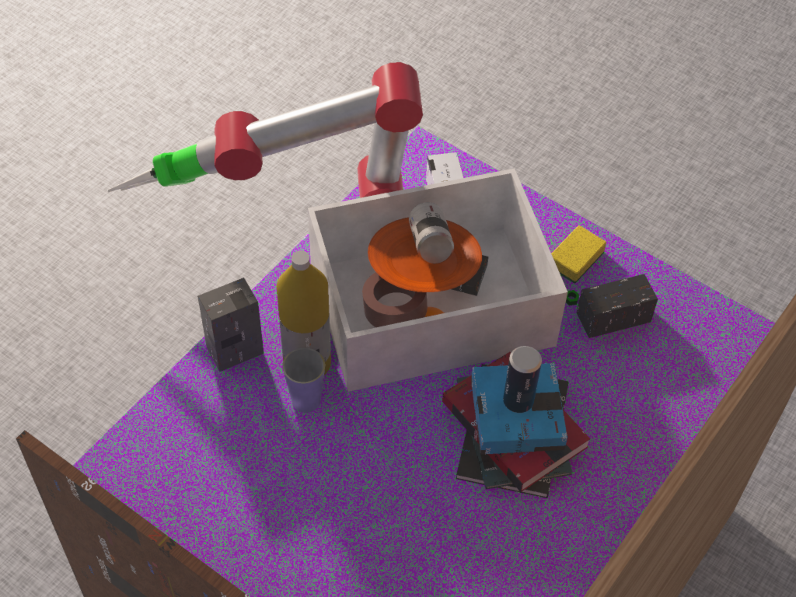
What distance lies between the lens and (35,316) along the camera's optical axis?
10.818ft

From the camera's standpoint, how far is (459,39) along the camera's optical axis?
12.886ft

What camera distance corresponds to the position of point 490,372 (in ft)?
7.49

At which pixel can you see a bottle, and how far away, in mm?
(304, 308), 2195 mm

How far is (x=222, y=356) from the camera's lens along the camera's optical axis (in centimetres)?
235.5

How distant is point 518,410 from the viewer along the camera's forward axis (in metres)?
2.22

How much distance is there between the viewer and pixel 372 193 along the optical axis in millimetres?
2460

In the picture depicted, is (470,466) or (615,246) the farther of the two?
(615,246)

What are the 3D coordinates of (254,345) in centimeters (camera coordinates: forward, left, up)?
(237.9, 26.1, -8.6)

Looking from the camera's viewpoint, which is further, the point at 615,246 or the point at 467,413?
the point at 615,246

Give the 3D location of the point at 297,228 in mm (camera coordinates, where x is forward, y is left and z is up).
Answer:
(3484, 268, 188)

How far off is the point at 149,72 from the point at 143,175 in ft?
5.00

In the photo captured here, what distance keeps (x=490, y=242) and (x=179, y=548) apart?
0.92 metres

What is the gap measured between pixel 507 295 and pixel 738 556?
3.036 ft

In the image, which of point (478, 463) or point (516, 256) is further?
point (516, 256)

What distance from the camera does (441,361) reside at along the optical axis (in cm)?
237.0

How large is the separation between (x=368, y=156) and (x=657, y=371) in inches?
26.26

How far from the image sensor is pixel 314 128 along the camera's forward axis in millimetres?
2303
